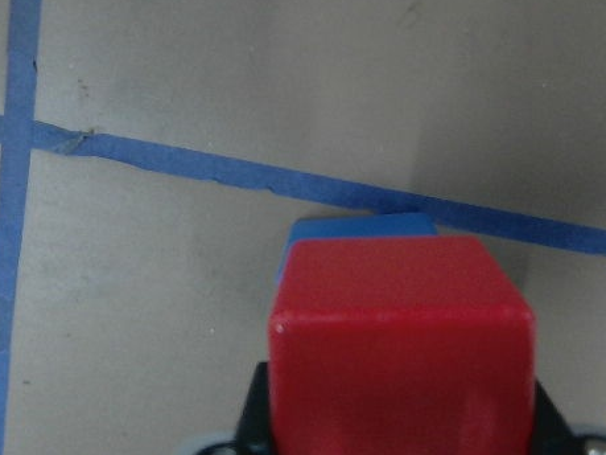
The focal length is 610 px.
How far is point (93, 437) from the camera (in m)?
0.235
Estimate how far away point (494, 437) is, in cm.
11.6
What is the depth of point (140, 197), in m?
0.215
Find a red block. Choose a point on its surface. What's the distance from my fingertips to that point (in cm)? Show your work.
Where the fingertips would meet: at (391, 397), depth ≈ 16.0 cm
Red block: at (402, 336), depth ≈ 11.4 cm
Ahead = object depth - fingertip depth = 11.4 - 16.0 = -4.6 cm
Right of the fingertips ≈ -0.1 cm
Down from the fingertips ≈ -2.9 cm
Total distance = √(ahead² + right² + down²) = √((-4.6)² + (-0.1)² + (-2.9)²) = 5.4 cm
